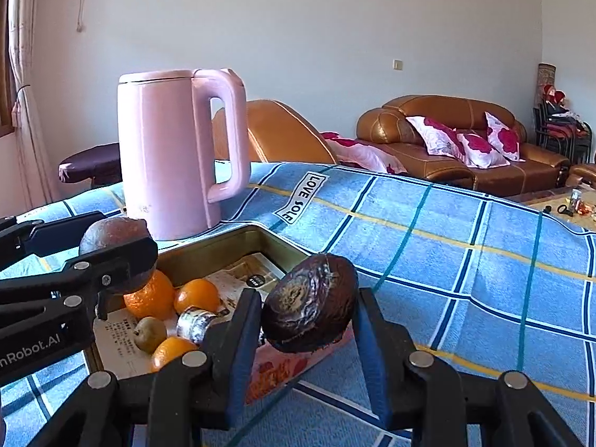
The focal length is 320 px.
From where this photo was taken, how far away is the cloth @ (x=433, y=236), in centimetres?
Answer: Maybe 35.4 centimetres.
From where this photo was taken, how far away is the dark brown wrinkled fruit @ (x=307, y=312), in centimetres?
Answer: Maybe 10.5 centimetres.
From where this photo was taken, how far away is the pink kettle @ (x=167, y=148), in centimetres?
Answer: Maybe 36.0 centimetres.
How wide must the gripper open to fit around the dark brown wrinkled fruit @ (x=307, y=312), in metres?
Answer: I'd estimate 0.041 metres.
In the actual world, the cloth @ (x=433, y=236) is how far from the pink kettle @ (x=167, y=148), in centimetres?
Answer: About 33.1 centimetres.
